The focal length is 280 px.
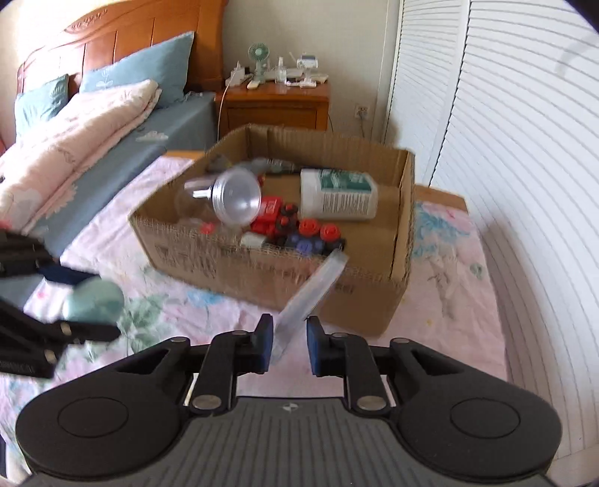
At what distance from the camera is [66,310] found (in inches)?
6.44

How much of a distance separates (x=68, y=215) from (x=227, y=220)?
543 mm

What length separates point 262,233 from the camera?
27.2cm

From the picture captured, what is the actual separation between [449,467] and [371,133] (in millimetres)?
1635

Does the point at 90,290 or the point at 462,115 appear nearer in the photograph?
the point at 90,290

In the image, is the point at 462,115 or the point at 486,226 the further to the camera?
the point at 462,115

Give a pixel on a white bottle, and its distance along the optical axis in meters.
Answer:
(338,194), 0.283 meters

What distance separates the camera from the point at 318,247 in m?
0.25

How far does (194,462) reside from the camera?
0.04 meters

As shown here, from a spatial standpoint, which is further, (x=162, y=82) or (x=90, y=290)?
(x=162, y=82)

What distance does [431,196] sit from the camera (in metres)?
0.39

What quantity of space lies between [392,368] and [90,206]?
0.69m

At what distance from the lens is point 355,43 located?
41.98 inches

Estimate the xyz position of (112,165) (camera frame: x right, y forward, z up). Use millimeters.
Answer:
(-516, 659, 263)

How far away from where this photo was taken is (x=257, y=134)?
394 millimetres

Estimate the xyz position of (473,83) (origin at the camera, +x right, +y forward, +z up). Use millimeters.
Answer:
(405, 431, 385)

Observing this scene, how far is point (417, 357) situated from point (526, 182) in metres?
0.44

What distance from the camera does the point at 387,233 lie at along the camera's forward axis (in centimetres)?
29.7
